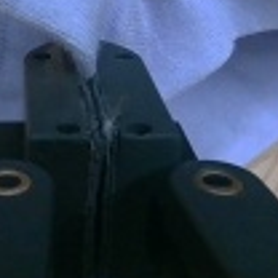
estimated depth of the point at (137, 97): 9 centimetres
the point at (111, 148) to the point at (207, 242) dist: 2 centimetres
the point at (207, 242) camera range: 7 centimetres
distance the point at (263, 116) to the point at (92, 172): 10 centimetres
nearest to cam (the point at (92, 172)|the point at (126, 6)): the point at (92, 172)
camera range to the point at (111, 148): 8 centimetres
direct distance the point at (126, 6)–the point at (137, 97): 3 centimetres
